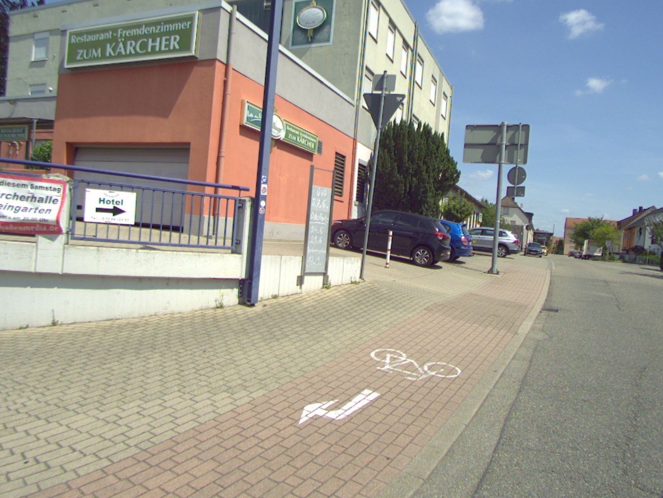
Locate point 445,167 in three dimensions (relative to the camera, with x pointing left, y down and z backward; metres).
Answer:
(-4.60, -3.17, -19.79)

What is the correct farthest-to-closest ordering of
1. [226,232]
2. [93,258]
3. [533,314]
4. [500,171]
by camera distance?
1. [500,171]
2. [533,314]
3. [226,232]
4. [93,258]

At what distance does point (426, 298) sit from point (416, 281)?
2.10m

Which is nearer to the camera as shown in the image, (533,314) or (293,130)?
(533,314)

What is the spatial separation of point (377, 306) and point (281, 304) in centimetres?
154

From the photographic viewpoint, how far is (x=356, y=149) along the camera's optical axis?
19017mm

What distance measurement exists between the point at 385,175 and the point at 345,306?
12.8m

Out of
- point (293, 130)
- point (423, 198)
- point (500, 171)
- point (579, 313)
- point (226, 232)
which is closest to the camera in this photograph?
point (226, 232)

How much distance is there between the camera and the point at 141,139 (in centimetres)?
1180

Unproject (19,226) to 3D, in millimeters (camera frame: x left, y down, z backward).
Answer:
(3756, -261, -5640)

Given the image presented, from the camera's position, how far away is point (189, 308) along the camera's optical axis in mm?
6687

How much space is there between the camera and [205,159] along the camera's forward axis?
11010 millimetres

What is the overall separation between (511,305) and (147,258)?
6.79 meters

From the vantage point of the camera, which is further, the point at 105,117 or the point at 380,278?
the point at 105,117

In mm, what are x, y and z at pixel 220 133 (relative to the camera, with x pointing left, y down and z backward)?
(2637, -2640, -11287)

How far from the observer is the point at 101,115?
1241 cm

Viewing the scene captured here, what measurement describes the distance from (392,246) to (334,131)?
198 inches

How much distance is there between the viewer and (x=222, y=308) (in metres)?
6.82

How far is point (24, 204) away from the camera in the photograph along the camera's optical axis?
5.65 meters

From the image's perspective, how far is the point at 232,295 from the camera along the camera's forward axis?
710 centimetres

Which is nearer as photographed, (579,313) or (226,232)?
(226,232)

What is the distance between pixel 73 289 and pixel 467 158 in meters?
13.5

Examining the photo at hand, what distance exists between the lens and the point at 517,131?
15.9m
